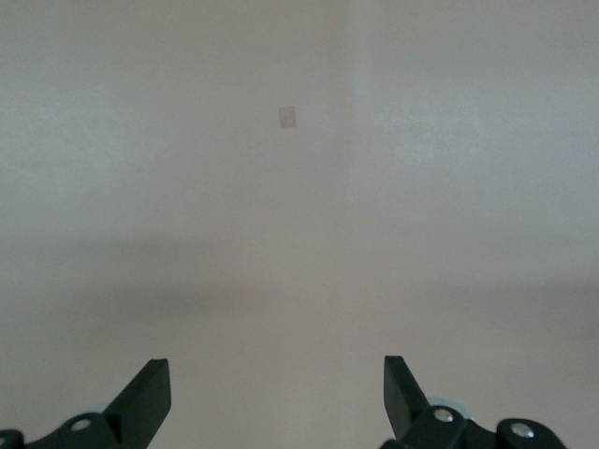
Now find how far the spot at pixel (487, 414) is from the spot at pixel (481, 187). (in mm) Roughly is fine.
=> Going straight from the spot at pixel (481, 187) to the spot at pixel (487, 414) covers 388 mm.
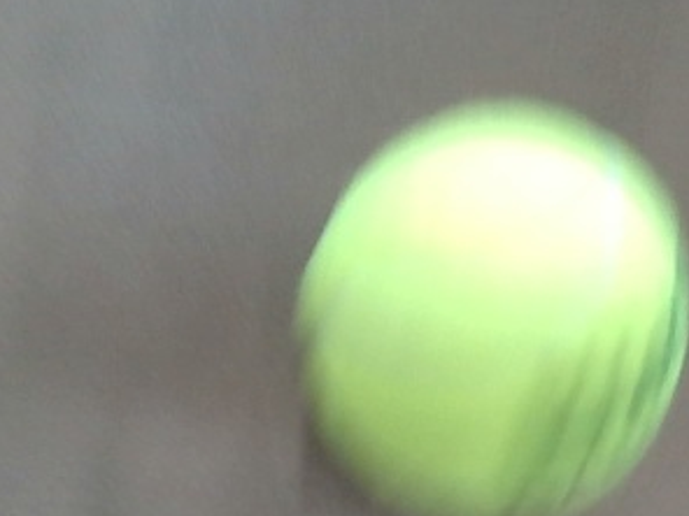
Now find how far the spot at pixel (264, 191) is from the spot at pixel (161, 89). (in mm) Roughly is fine.
=> Going straight from the spot at pixel (161, 89) to the spot at pixel (264, 191) covers 29 mm.
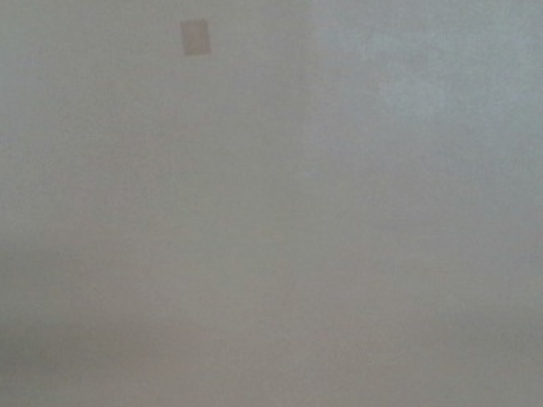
Now find how far the spot at pixel (128, 339) is from the spot at pixel (449, 253). (in mm) Roughly is fine.
=> Going straight from the spot at pixel (449, 253) to the spot at pixel (128, 339) covers 307 mm.
